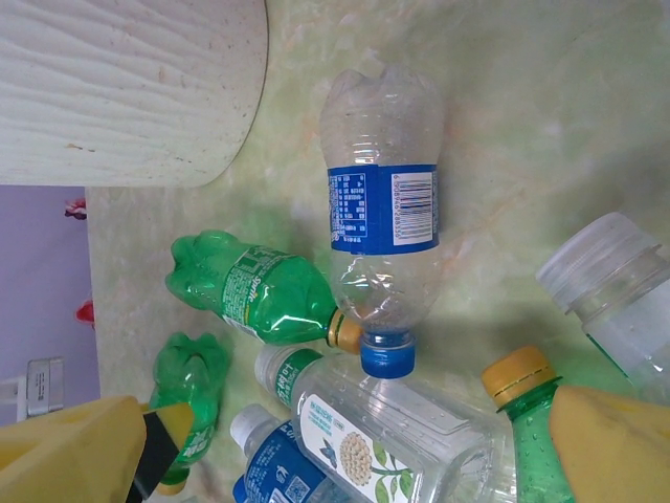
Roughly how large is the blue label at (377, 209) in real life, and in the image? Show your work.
Real size ~ 5.3 cm
Edge pixels: (331, 209), (438, 209)
Size in pixels = 438 - 331 = 107 px
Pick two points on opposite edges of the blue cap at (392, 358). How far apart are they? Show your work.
Real size ~ 2.8 cm
Edge pixels: (361, 360), (414, 358)
Size in pixels = sqrt((414 - 361)**2 + (360 - 358)**2) = 53 px
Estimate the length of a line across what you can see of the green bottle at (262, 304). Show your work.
Real size ~ 5.7 cm
Edge pixels: (253, 335), (280, 251)
Size in pixels = sqrt((280 - 253)**2 + (335 - 251)**2) = 88 px
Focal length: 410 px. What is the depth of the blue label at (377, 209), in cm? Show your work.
Depth = focal length * real size / size in pixels = 410 * 5.3 / 107 = 20.3 cm
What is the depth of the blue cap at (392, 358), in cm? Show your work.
Depth = focal length * real size / size in pixels = 410 * 2.8 / 53 = 21.7 cm
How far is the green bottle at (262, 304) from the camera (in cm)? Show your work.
Depth = focal length * real size / size in pixels = 410 * 5.7 / 88 = 26.6 cm
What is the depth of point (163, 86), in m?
0.27
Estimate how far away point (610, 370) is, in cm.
17.7
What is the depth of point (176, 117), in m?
0.29
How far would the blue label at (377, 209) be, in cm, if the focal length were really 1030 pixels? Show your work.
Depth = focal length * real size / size in pixels = 1030 * 5.3 / 107 = 51.0 cm
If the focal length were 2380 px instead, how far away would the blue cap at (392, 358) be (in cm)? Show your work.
Depth = focal length * real size / size in pixels = 2380 * 2.8 / 53 = 125.7 cm
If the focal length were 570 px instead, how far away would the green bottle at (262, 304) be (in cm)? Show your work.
Depth = focal length * real size / size in pixels = 570 * 5.7 / 88 = 36.9 cm
